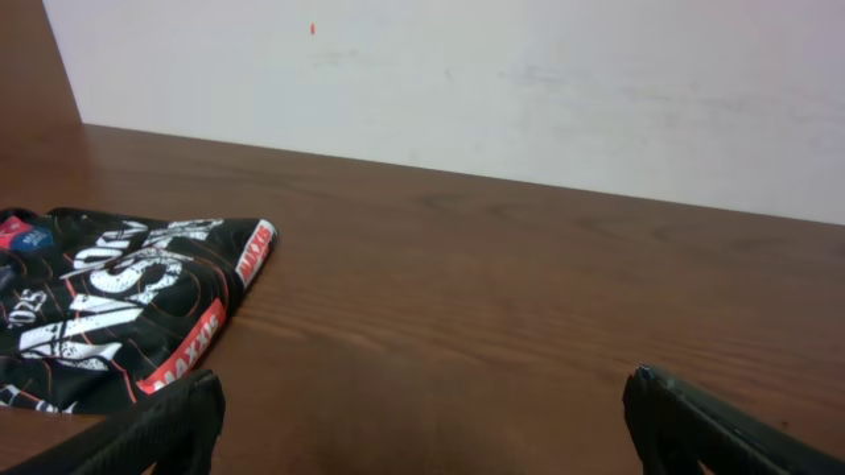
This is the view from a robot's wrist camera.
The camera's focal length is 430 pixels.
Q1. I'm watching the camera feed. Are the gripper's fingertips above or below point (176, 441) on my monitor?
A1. above

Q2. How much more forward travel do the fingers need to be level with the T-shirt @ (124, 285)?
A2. 16.5 cm

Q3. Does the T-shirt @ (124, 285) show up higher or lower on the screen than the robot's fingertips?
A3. higher

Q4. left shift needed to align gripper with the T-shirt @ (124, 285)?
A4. yes

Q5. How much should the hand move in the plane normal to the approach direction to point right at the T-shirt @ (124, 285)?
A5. left: 19.7 cm, down: 7.8 cm

